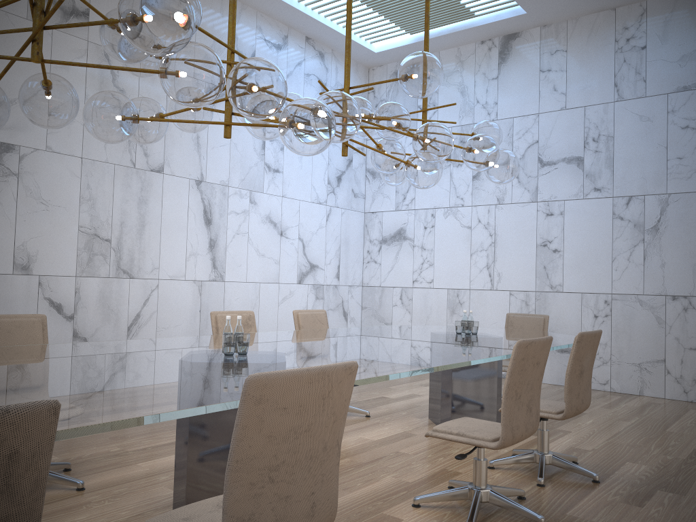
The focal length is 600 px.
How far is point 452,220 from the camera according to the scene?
30.3 ft

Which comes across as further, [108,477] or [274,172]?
[274,172]

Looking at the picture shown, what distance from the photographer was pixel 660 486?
394 cm

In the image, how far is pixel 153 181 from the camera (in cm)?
703

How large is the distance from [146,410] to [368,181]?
28.4 feet

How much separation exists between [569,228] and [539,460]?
4732mm

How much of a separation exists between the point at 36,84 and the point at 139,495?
229cm

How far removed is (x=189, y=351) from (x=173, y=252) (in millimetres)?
3977

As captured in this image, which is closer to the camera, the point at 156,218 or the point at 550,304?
the point at 156,218

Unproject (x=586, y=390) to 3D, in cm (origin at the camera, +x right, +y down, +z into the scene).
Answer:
(163, 88, 411)

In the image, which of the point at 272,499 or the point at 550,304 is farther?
the point at 550,304

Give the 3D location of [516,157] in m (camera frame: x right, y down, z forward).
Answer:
(1.32, -0.81, 4.72)

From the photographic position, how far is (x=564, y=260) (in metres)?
8.15

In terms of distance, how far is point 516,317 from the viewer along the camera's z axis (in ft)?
22.5

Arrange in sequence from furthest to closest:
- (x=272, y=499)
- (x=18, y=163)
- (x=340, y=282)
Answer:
(x=340, y=282), (x=18, y=163), (x=272, y=499)

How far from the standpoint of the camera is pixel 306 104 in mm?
2859

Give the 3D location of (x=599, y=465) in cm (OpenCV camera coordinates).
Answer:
(182, 148, 436)

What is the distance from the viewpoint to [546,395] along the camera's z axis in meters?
7.25

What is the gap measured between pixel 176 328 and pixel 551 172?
5385mm

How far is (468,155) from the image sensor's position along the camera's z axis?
14.7 feet

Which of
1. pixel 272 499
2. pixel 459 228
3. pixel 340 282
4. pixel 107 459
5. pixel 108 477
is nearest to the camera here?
pixel 272 499

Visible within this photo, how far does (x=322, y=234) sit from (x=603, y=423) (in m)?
5.00

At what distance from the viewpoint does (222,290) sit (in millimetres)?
7831
